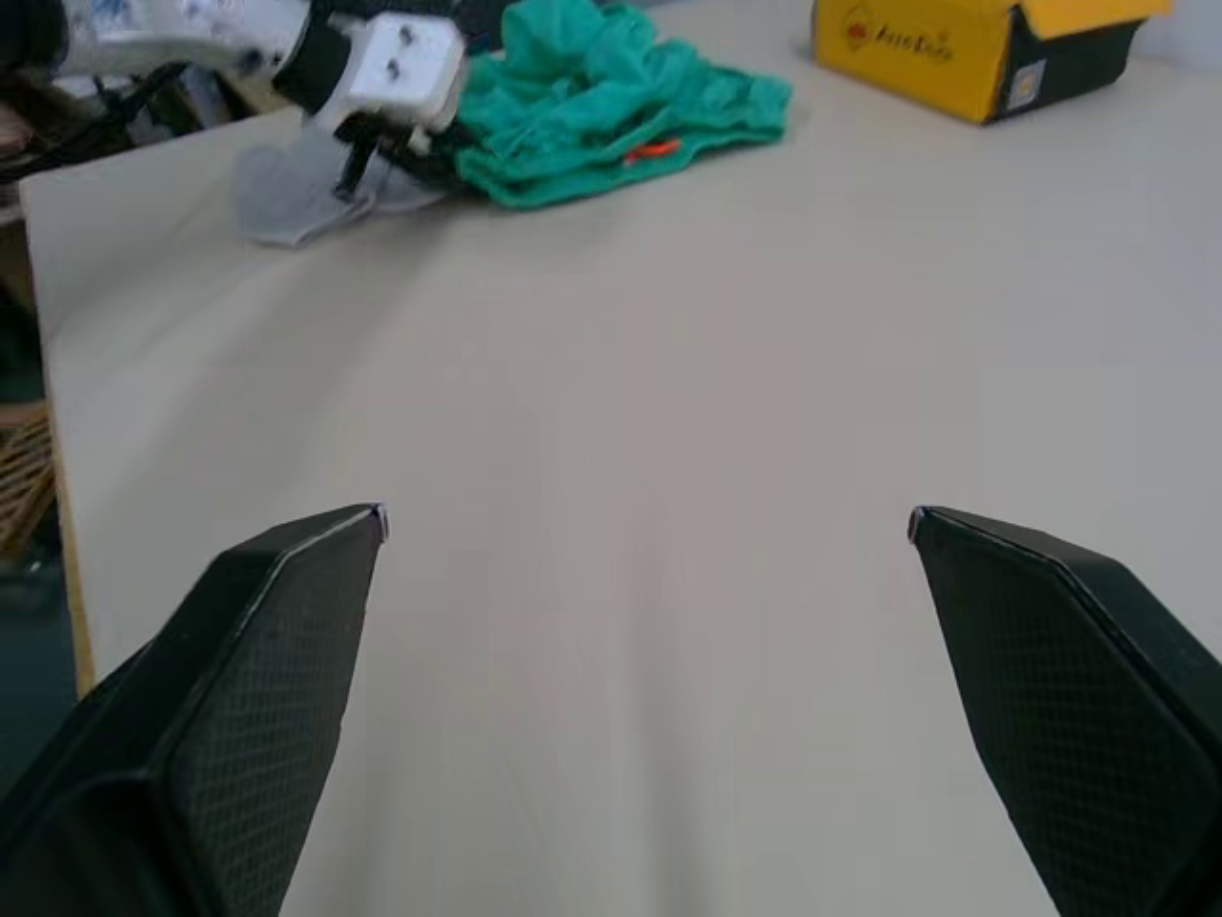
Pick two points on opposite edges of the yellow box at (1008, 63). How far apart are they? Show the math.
Physical size ≈ 21.8 cm
Edge pixels: (816, 63), (1125, 63)
Size in pixels = 1125 - 816 = 309 px
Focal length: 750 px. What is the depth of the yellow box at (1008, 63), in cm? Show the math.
Distance = focal length * physical size / size in pixels = 750 * 21.8 / 309 = 52.9 cm
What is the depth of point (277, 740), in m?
0.068
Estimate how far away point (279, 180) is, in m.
0.513
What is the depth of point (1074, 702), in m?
0.068
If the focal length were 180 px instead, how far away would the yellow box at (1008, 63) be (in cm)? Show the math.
Distance = focal length * physical size / size in pixels = 180 * 21.8 / 309 = 12.7 cm
